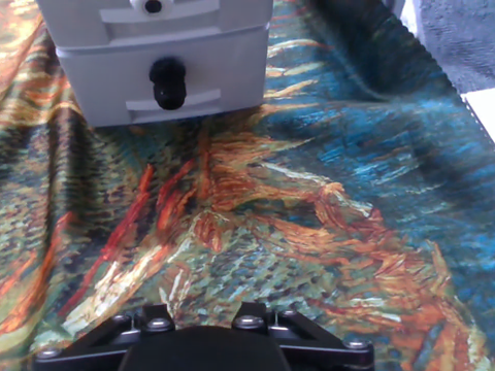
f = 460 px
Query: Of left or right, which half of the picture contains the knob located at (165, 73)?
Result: left
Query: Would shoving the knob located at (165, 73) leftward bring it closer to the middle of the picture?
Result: no
